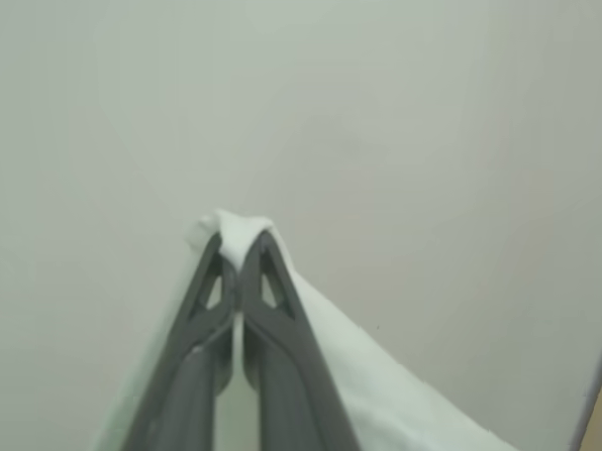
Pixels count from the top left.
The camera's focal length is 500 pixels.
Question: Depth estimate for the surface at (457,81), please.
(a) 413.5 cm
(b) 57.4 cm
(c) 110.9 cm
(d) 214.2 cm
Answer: b

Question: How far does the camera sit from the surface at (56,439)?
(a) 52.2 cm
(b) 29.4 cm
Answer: a

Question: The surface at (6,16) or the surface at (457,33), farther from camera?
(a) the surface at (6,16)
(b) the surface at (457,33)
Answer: b

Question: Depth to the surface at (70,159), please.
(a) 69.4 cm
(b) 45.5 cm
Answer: b

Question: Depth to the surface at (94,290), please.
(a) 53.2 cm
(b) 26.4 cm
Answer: a

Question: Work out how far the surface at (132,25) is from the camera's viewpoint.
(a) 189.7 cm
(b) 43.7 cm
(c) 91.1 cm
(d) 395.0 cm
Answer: b

